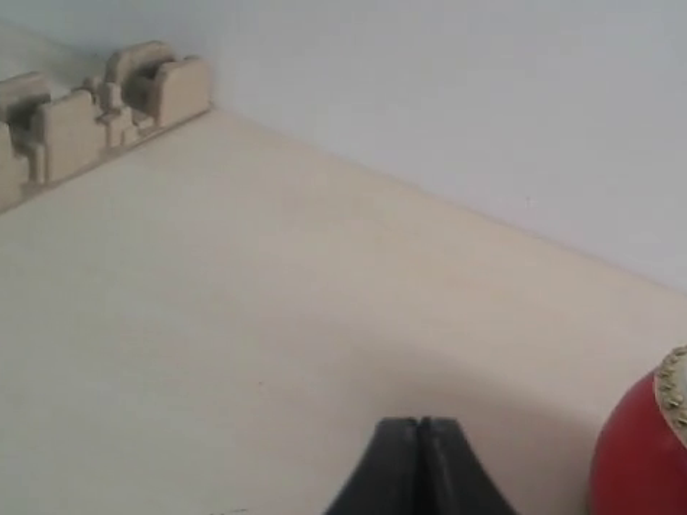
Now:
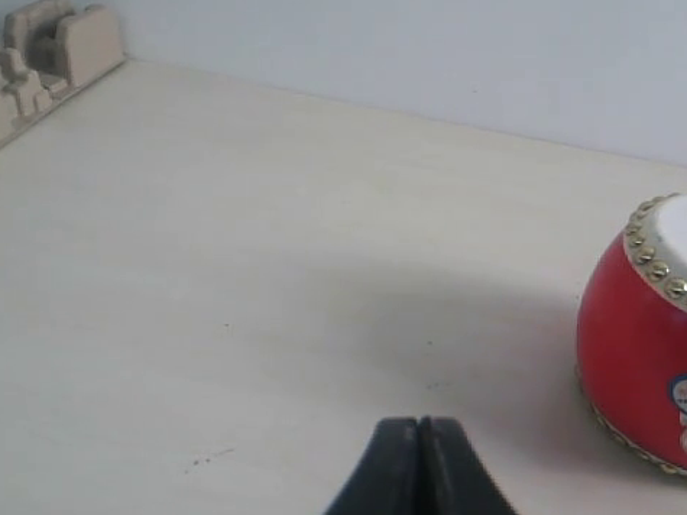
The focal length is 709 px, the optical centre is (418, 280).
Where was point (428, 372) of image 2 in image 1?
hidden
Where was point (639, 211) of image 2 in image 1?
[673, 356]
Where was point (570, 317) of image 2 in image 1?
[588, 442]
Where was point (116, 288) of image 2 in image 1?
[165, 327]
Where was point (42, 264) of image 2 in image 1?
[102, 291]
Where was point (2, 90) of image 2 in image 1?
[96, 119]
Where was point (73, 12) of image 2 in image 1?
[173, 58]
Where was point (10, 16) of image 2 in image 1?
[117, 54]
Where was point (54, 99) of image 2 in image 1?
[140, 135]
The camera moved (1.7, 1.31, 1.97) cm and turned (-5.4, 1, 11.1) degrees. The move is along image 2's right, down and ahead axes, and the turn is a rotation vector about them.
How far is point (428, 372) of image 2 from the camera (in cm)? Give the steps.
Same point in image 1: hidden, so can't triangulate
Depth by eye ≈ 39.0 cm
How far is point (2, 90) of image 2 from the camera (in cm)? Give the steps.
Same point in image 1: (96, 119)
Lens distortion: small
Corrected for the turn = (96, 119) rotated by (5.4, -1, -11.1) degrees = (41, 115)
Disparity in x = 41 - 2 = 39 px
Pixels from centre = 41 - 418 = -377 px
Depth = (focal length · move right - pixels from centre · move ahead) / disparity = (709 · 1.7 - (-377) · 1.97) / 39 = (1205.3 - (-742.69)) / 39 = 1947.99 / 39 = 49.9 cm
